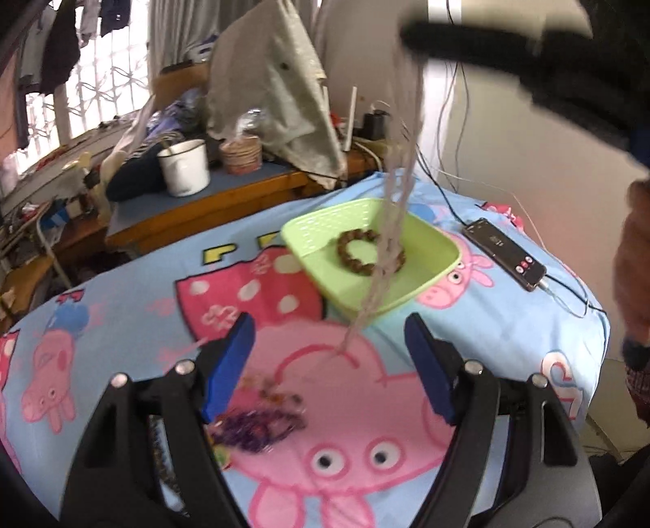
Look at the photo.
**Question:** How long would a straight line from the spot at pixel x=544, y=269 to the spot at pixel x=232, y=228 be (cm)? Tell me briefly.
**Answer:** Around 53.3 cm, point to point.

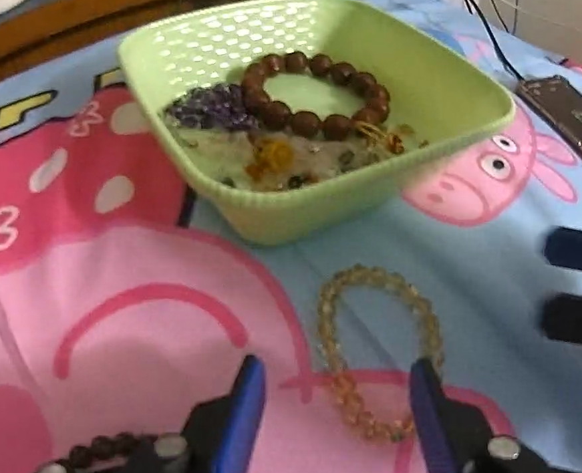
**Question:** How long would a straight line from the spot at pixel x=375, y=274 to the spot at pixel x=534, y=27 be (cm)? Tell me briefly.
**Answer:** Around 52.4 cm, point to point.

